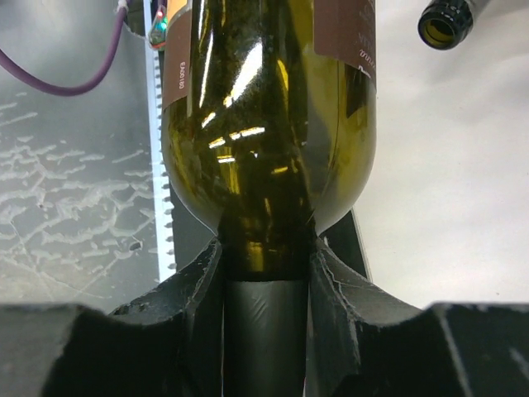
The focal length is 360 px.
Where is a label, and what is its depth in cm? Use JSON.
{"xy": [345, 16], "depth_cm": 10.3}
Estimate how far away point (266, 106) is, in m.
0.098
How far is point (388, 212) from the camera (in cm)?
25.8
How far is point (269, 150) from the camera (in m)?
0.099
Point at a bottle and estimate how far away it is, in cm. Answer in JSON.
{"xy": [269, 98], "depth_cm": 9.8}
